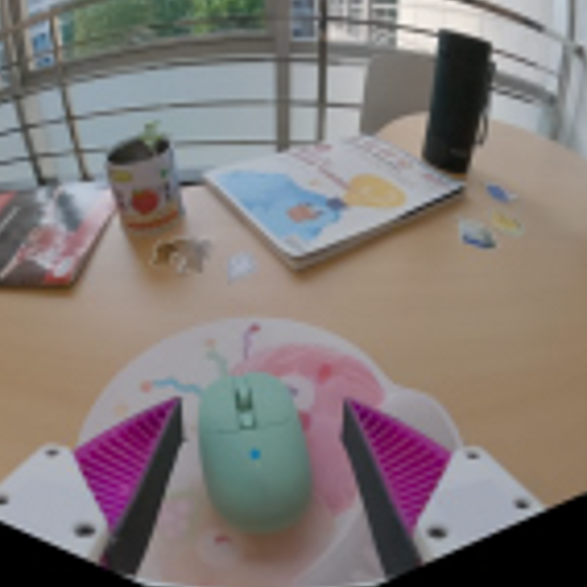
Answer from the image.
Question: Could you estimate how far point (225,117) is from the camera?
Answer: Roughly 159.6 centimeters

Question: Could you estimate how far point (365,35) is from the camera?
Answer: Roughly 128.5 centimeters

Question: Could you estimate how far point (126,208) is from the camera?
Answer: Roughly 32.8 centimeters

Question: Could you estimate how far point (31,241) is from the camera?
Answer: Roughly 33.4 centimeters

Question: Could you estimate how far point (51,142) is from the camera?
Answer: Roughly 163.9 centimeters

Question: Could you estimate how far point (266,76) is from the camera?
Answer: Roughly 145.1 centimeters

